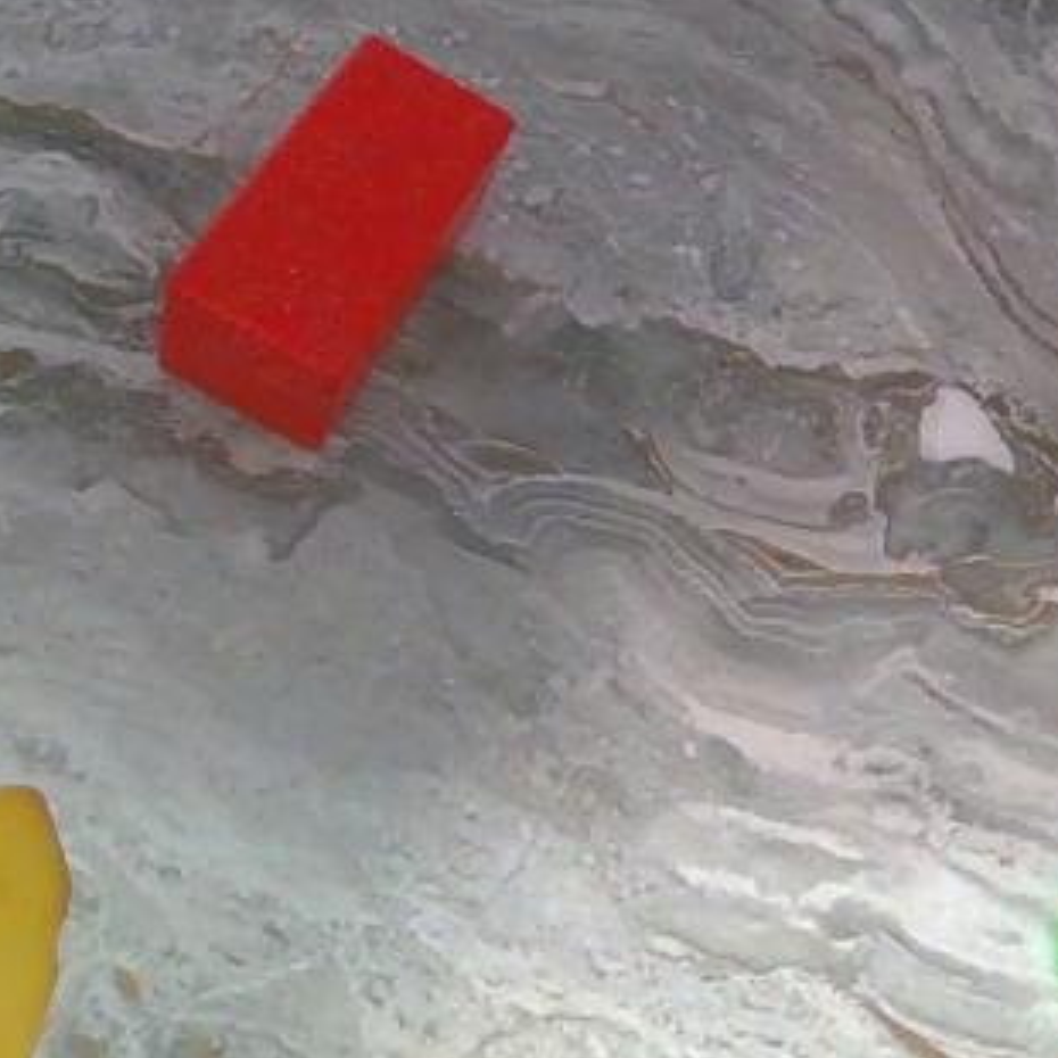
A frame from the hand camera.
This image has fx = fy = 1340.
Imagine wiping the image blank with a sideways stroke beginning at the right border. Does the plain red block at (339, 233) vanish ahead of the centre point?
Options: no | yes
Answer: no
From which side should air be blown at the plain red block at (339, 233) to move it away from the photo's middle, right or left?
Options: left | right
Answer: right
